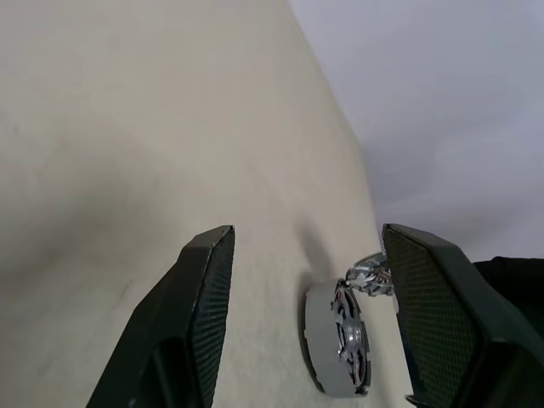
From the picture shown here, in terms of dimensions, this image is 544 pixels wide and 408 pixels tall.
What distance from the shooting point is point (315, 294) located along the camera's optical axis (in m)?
0.273

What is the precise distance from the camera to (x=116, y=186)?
0.457 feet

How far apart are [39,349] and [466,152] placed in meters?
0.956

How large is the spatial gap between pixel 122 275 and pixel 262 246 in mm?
125

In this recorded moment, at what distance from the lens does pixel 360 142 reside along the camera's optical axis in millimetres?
857

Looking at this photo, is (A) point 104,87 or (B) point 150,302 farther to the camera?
(A) point 104,87

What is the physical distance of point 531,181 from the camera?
0.864 m

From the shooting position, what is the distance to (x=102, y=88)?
0.491 ft

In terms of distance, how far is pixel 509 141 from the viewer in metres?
0.826

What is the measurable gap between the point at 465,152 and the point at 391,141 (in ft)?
0.631

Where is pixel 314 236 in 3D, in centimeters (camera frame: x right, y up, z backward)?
(4.4, -3.2, -35.0)

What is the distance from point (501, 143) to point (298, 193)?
29.24 inches

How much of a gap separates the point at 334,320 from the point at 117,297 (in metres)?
0.173

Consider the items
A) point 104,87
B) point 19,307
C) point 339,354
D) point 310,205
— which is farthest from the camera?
point 310,205

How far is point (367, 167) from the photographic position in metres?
0.893

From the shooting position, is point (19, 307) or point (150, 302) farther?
point (19, 307)

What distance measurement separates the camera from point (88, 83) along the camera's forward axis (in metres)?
0.144

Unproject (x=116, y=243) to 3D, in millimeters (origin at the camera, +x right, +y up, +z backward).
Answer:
(-61, -15, -130)

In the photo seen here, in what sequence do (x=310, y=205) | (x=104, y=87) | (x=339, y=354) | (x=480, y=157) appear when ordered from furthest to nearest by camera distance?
1. (x=480, y=157)
2. (x=310, y=205)
3. (x=339, y=354)
4. (x=104, y=87)

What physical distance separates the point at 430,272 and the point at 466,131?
2.940ft

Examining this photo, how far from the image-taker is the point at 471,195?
35.60 inches

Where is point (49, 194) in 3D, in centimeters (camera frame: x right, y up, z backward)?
(-7.5, 0.4, -11.3)
